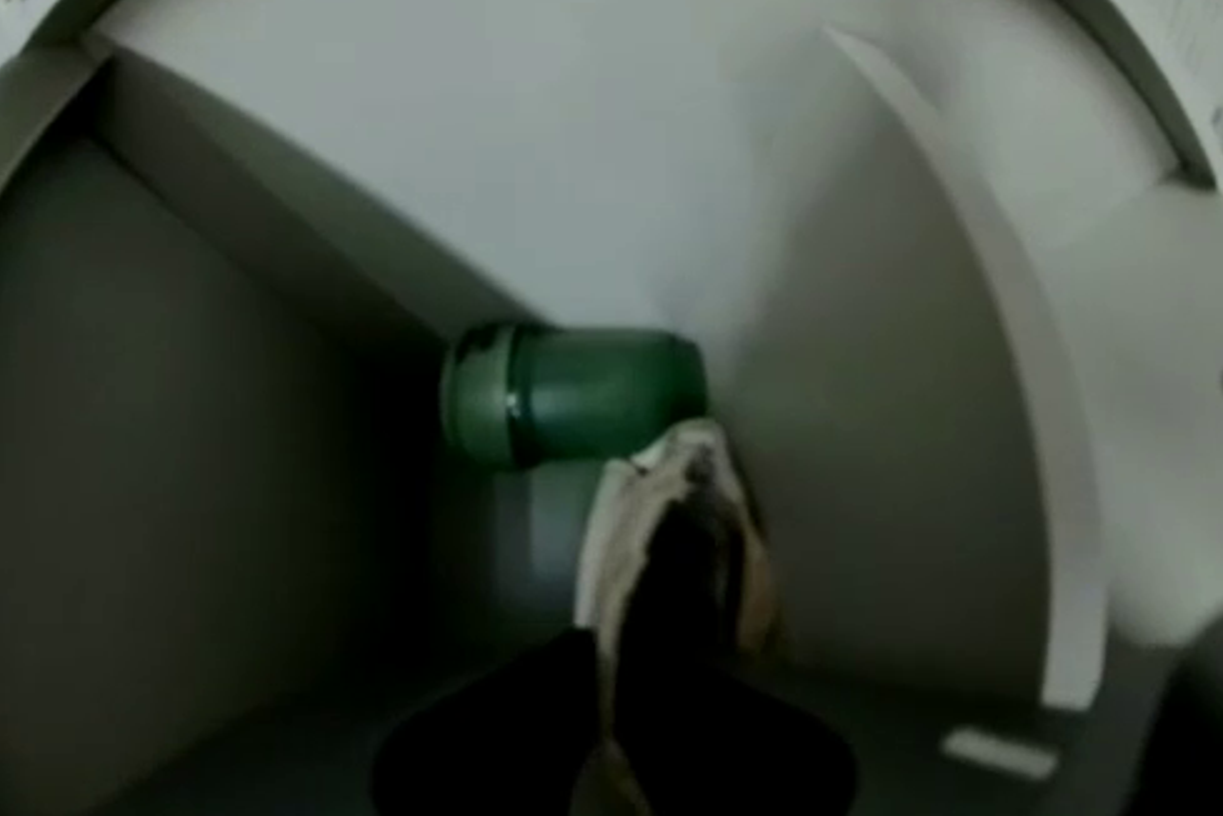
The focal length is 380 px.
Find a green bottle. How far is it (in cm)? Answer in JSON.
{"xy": [568, 391], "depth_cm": 19.1}
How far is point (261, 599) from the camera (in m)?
0.120
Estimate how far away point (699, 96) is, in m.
0.092
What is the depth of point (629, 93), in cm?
9.2
